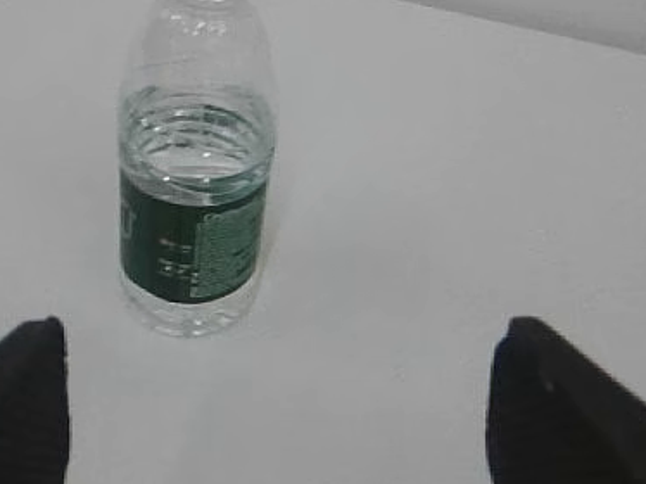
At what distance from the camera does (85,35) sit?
1.630ft

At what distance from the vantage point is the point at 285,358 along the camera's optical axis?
1.171 ft

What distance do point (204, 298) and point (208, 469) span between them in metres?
0.063

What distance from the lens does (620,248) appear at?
44.0 cm

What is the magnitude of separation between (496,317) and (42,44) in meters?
0.300

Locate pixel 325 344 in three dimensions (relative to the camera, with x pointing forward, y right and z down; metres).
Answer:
(0.365, 0.001, 0.043)

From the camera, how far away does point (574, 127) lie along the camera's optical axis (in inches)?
20.09

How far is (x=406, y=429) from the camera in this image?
13.48 inches

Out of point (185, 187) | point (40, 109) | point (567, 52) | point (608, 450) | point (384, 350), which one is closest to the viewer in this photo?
point (608, 450)

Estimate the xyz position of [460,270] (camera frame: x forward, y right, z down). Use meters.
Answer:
(0.410, 0.065, 0.013)

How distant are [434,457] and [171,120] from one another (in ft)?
0.533

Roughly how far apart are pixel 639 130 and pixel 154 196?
0.336 metres

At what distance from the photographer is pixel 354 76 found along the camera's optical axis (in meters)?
0.513

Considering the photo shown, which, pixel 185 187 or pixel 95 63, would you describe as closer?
pixel 185 187

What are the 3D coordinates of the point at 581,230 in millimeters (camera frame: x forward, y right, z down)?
(444, 132, -6)

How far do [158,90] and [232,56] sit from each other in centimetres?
2.8

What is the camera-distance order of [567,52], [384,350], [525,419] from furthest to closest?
1. [567,52]
2. [384,350]
3. [525,419]

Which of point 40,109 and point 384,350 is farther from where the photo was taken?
point 40,109

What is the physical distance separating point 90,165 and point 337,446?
19.0 centimetres

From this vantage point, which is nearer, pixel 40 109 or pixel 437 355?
pixel 437 355

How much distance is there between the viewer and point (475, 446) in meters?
0.341

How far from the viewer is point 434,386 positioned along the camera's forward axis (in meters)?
0.359

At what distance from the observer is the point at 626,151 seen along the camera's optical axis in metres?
0.501
